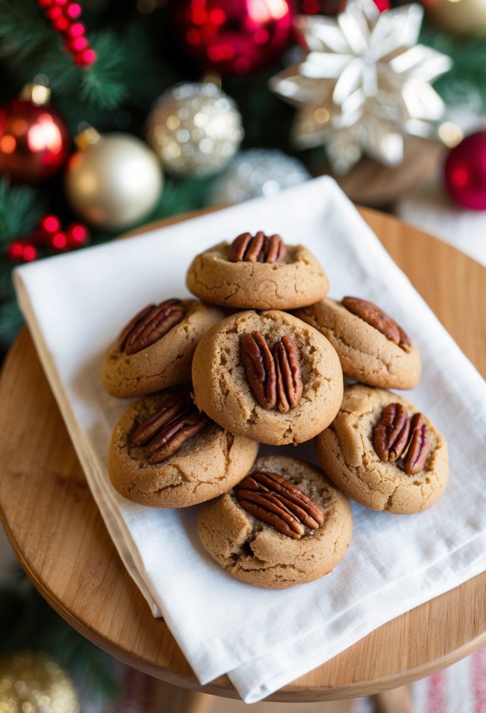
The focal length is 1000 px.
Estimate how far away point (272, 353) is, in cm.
41.4
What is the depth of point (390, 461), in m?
0.420
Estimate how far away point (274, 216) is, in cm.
50.2
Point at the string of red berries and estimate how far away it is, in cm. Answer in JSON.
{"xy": [48, 240], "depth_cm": 55.6}
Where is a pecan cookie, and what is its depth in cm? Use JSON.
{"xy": [277, 524], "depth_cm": 40.8}
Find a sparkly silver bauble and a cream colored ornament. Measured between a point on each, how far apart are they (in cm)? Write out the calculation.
Sparkly silver bauble: pixel (257, 176), depth ≈ 58.6 cm
Cream colored ornament: pixel (112, 180), depth ≈ 54.7 cm
Gap in the image plane ≈ 8.0 cm
Depth gap = 58.6 - 54.7 = 3.9 cm
Distance = √(gap in the image plane² + depth gap²) = √(8.0² + 3.9²) = 8.9 cm
